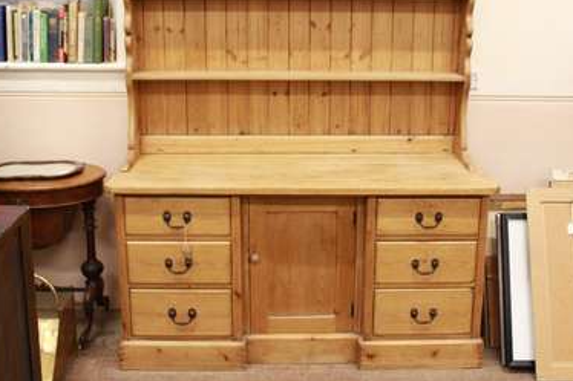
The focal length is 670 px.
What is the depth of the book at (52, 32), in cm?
281.4
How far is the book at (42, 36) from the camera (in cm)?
280.9
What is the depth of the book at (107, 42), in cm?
280.8
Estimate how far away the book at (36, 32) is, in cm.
280.7
